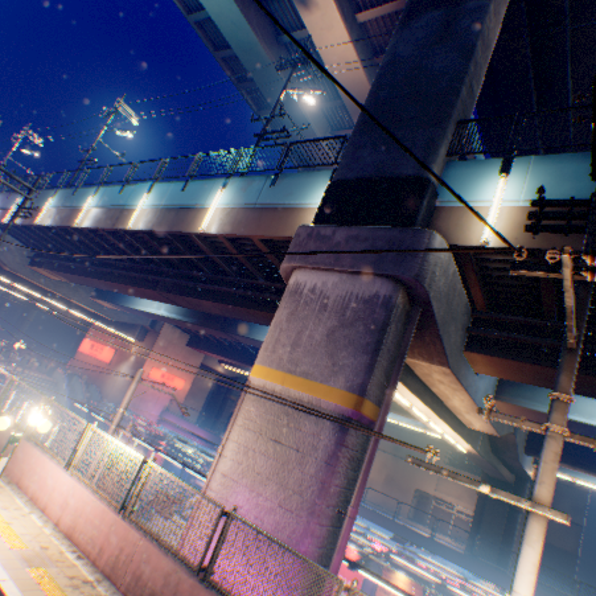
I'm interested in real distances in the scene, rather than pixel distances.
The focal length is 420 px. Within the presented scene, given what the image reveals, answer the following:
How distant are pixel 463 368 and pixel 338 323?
16.5 feet

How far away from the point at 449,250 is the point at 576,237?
5.81 metres

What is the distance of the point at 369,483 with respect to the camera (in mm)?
49282

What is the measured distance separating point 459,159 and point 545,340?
71.0 feet

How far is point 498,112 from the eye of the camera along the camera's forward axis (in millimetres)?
23729

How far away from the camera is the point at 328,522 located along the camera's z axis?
8663 mm

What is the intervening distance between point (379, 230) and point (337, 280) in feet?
5.31

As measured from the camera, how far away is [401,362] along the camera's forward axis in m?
9.72

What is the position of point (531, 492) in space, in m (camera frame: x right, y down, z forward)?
(2.68, 2.23, 4.83)

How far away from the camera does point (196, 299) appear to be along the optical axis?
20087mm

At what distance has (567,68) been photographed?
20.3 metres

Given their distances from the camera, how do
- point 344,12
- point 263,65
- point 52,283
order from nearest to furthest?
point 344,12
point 263,65
point 52,283

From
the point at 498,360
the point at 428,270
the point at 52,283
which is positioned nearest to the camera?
the point at 428,270

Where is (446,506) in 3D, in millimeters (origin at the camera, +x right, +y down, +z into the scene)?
(16241, 22967, 46111)

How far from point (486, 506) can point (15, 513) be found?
33.4 m

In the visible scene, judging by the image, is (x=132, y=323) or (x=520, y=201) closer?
(x=520, y=201)

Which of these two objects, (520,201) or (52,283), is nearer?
(520,201)

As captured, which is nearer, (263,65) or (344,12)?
(344,12)

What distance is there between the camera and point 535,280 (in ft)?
35.5

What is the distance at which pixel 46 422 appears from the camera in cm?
930

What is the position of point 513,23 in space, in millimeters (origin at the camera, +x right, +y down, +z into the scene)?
(9354, -11925, 18640)

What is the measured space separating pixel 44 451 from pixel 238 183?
10.7m

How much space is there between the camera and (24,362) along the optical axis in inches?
1574
